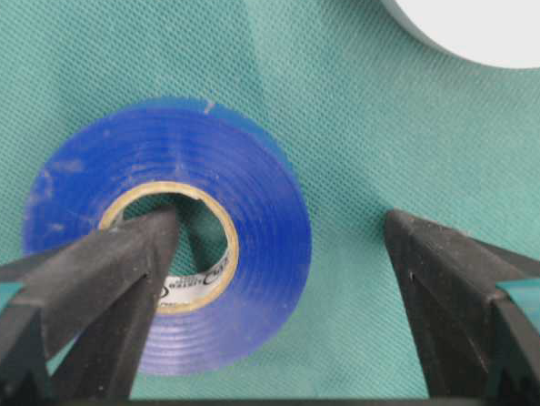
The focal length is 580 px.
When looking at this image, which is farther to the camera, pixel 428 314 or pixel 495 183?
pixel 495 183

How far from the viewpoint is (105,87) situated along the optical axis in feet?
0.508

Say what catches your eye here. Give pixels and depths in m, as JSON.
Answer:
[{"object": "white roll", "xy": [478, 25], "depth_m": 0.135}, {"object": "blue tape roll", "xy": [249, 261], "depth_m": 0.149}]

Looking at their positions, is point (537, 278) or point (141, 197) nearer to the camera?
point (537, 278)

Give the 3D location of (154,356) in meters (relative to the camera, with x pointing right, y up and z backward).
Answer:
(-0.031, -0.042, -0.157)

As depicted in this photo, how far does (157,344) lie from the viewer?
15.6 cm

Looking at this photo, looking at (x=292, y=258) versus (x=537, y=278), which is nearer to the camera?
(x=537, y=278)

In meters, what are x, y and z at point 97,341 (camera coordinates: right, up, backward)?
(-0.038, -0.031, -0.129)

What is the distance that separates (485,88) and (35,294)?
4.86 inches

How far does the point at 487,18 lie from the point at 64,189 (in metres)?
0.110

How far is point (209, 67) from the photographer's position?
0.504 feet

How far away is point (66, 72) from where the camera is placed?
154 millimetres

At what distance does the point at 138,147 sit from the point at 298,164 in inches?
1.79

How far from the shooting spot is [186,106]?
0.141m

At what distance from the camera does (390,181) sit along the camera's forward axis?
16.3 centimetres

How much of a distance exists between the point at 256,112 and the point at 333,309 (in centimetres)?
6.4

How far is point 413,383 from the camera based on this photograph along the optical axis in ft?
0.599

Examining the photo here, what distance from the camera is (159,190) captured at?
0.143 meters
